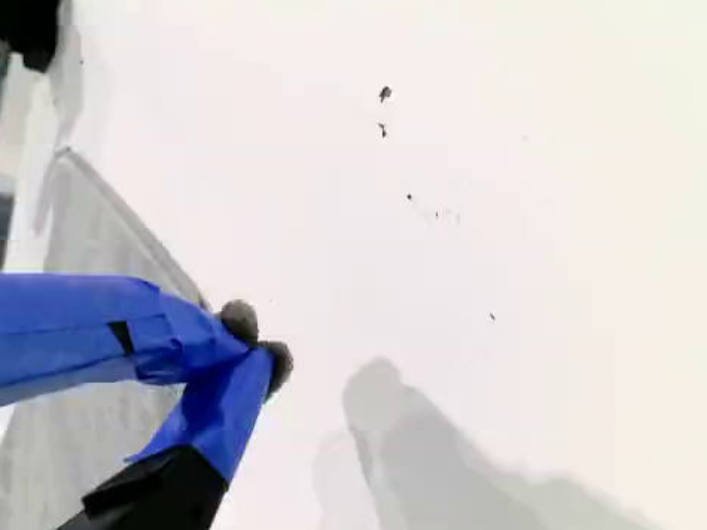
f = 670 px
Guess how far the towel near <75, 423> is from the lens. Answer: 28.8 centimetres
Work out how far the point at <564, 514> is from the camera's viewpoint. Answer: 10.3 centimetres
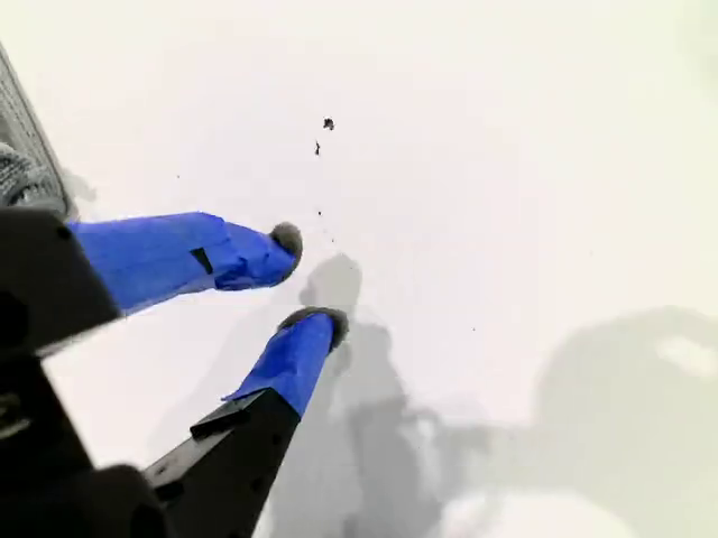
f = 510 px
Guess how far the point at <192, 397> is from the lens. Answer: 19.2 centimetres
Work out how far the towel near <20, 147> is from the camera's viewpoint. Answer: 21.7 centimetres
